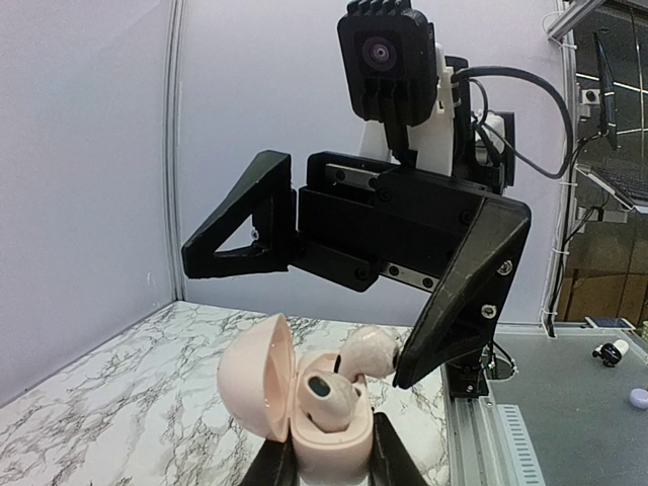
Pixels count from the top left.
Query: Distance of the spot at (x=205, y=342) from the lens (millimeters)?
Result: 684 mm
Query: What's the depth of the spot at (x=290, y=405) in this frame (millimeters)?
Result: 81 mm
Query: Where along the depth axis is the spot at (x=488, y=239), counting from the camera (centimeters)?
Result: 11.1 cm
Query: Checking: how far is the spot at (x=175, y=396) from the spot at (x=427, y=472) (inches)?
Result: 15.9 in
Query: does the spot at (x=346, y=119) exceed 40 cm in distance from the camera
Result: yes
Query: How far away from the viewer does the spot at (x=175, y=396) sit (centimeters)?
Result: 49.2 cm
